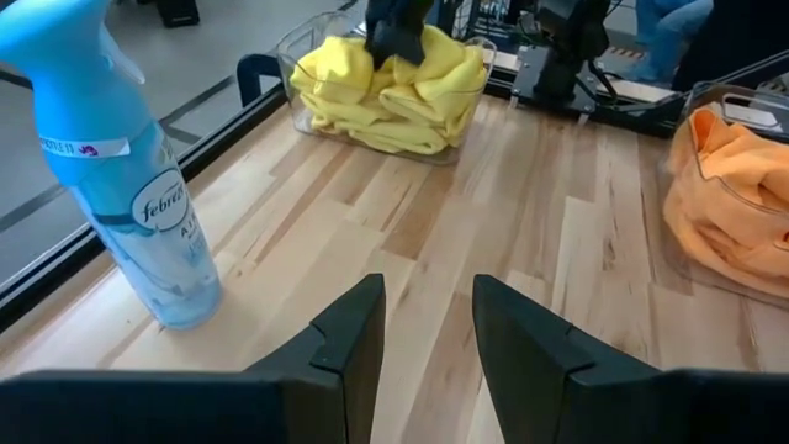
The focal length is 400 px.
Query: I need the distance from the fingertips to the towel at column 727, row 199.
Result: 0.388 metres
Query: The tall light-blue plastic spray bottle at column 107, row 152 relative to the end effector axis, up/down, as seen from the wrist camera?
Result: 0.021 metres up
Query: How much more must the gripper move forward for its fingers to be level with the tall light-blue plastic spray bottle at column 107, row 152?
Result: 0.110 metres
Query: Gripper needs to go left or right to reach the tall light-blue plastic spray bottle at column 107, row 152?
Result: left
